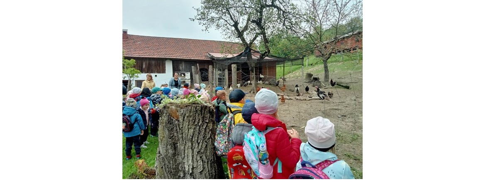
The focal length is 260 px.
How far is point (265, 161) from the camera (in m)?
1.647
